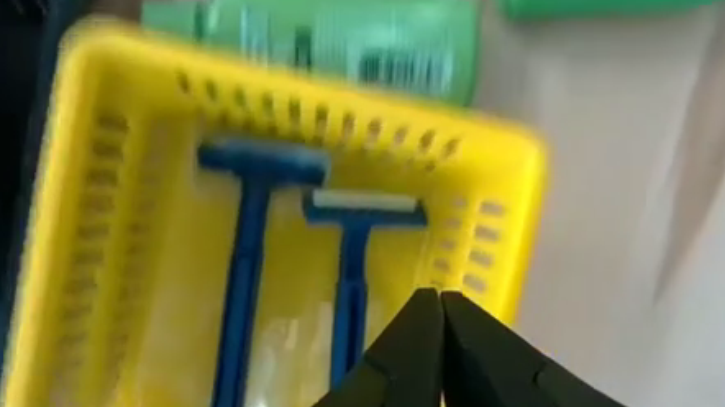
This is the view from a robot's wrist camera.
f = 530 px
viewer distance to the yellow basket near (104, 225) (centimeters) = 14.2
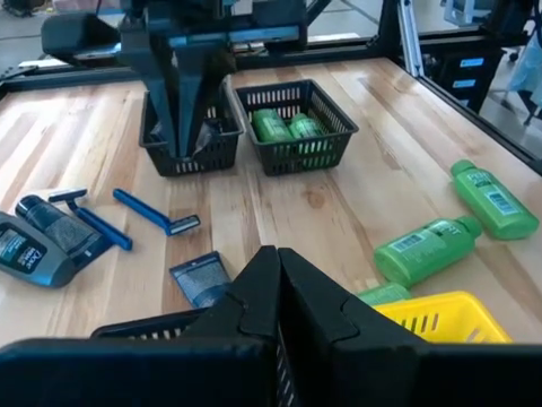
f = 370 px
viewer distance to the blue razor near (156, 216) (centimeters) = 35.7
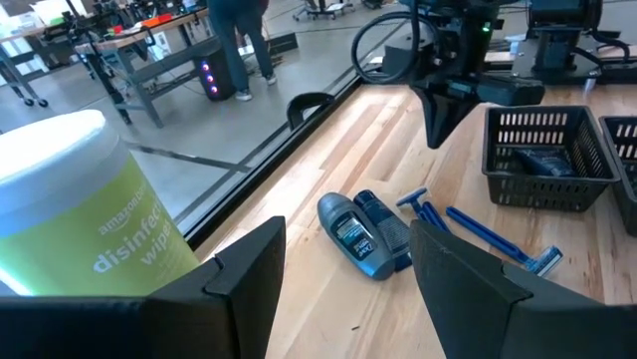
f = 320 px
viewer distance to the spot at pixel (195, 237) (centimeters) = 40.6
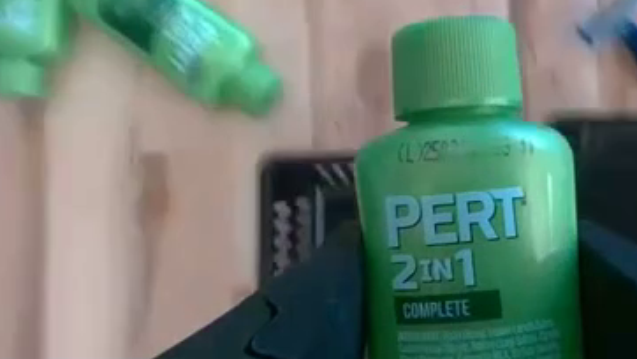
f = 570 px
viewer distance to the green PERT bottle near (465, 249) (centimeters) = 8.4
